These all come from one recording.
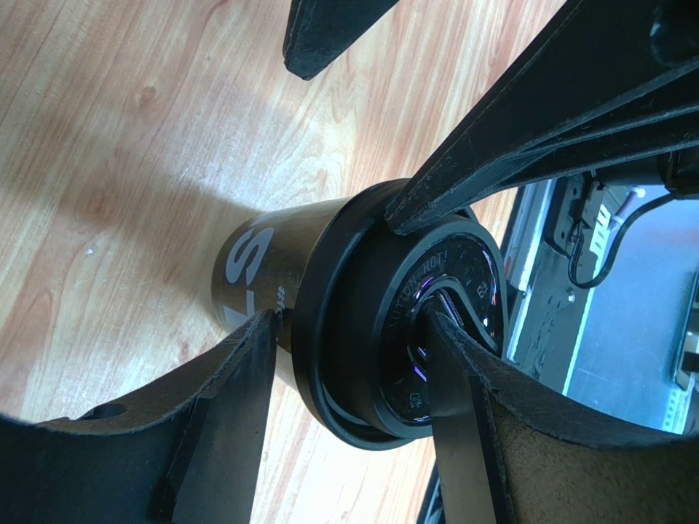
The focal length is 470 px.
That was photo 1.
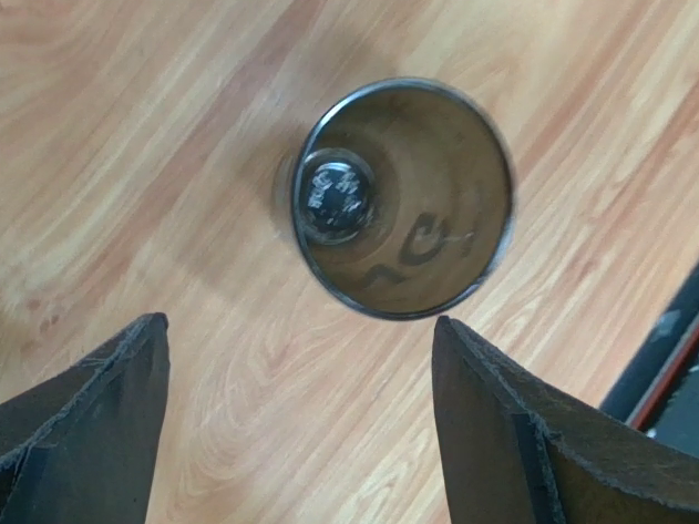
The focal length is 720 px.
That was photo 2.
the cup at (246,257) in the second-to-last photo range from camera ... 17.6 centimeters
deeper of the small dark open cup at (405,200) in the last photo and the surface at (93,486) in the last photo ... The small dark open cup at (405,200) in the last photo
